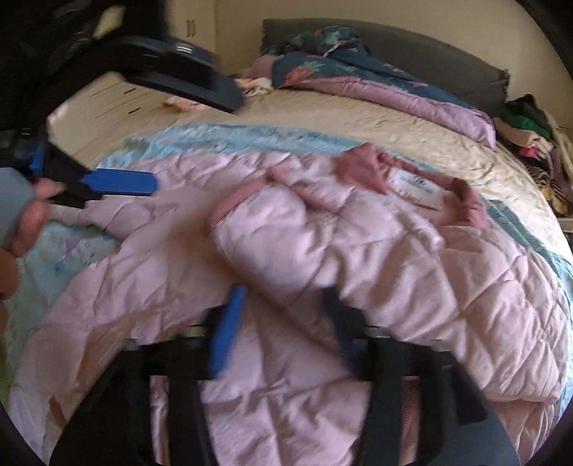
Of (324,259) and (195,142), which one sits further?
(195,142)

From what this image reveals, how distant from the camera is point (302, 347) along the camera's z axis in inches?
4.90

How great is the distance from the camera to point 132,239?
0.573ft

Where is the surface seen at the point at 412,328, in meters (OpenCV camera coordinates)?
(0.063, 0.046, 0.088)

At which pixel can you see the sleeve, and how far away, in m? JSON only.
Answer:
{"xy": [287, 233], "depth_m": 0.131}

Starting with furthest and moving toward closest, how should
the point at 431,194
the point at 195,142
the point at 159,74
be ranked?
1. the point at 195,142
2. the point at 431,194
3. the point at 159,74

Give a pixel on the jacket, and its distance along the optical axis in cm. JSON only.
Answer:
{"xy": [448, 287], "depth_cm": 10.2}

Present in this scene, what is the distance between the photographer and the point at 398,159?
309 millimetres

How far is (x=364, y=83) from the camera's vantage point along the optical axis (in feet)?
2.546

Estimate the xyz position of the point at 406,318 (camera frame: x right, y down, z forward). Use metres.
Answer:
(0.060, 0.041, 0.091)

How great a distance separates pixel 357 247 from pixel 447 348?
76 mm

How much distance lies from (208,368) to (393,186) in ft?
0.935

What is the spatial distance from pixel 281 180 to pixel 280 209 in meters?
0.038

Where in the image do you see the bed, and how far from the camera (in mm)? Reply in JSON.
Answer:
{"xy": [358, 118], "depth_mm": 582}

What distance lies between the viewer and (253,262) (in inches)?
4.84

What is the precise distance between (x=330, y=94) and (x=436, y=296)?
1.059 meters

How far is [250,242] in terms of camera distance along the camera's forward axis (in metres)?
0.127

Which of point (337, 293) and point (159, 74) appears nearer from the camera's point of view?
point (159, 74)

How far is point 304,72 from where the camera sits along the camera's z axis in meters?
0.867

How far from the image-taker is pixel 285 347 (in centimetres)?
12.4
